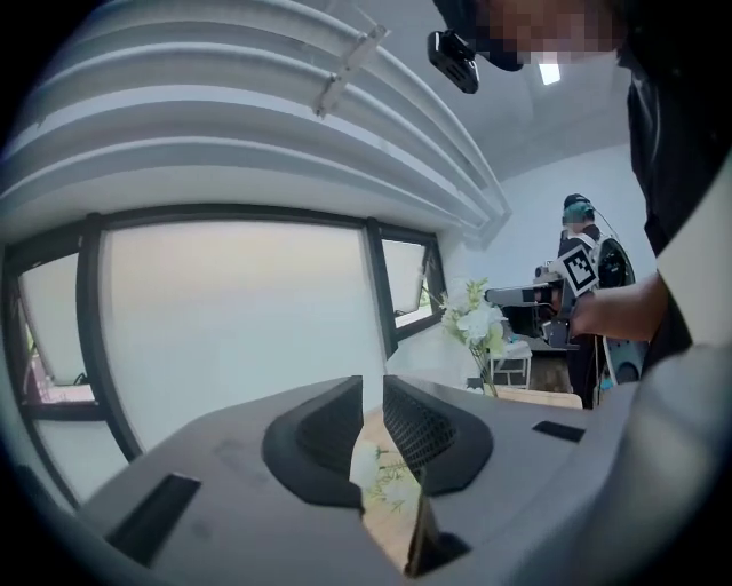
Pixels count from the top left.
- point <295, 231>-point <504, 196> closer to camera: point <295, 231>
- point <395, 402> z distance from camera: 9.5 cm
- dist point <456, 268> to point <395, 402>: 171.2 cm
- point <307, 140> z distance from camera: 60.1 cm
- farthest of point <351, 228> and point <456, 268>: point <456, 268>
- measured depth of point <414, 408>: 7.9 cm
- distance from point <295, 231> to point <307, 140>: 46.6 cm
